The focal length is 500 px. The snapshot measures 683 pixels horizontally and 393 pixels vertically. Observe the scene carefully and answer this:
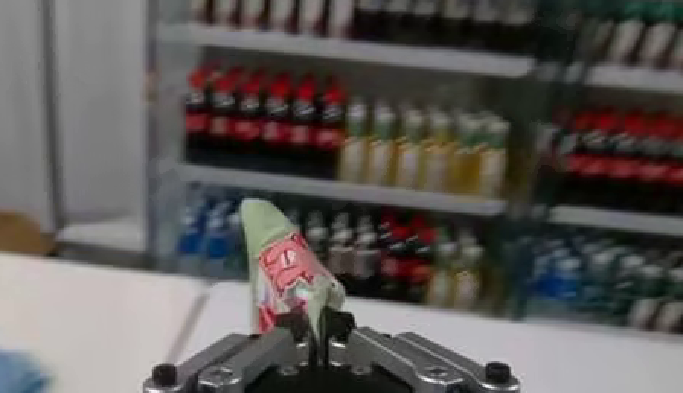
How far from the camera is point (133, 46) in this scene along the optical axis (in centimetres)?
182.3

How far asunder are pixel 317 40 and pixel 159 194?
57.7 cm

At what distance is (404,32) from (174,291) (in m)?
0.927

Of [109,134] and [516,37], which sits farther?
[109,134]

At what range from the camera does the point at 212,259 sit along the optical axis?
141.1 centimetres

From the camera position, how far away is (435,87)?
1584mm

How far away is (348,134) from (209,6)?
0.482 meters

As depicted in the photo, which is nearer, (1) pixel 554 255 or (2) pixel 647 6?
(2) pixel 647 6

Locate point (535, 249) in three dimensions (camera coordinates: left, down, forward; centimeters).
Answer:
(-48.7, 13.3, 133.5)

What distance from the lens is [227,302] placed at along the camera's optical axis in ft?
2.039

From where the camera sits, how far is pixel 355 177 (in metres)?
1.369

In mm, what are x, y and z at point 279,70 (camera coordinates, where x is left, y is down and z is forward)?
(193, -388, 1548)

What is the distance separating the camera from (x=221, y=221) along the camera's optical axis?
1398mm

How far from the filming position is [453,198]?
137.1 cm

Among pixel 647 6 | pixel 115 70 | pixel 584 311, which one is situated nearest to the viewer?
pixel 647 6

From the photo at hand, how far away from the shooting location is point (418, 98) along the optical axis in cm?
158.9

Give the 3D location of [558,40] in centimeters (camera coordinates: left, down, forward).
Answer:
(-48.9, -35.4, 120.1)

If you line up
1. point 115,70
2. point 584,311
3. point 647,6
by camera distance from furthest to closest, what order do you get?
point 115,70 > point 584,311 > point 647,6

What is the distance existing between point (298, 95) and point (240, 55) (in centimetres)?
34.0

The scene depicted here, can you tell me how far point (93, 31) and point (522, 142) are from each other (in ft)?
5.067

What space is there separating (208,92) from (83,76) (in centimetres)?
88.2

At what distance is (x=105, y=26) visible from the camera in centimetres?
179.6

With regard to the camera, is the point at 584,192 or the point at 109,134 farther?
the point at 109,134
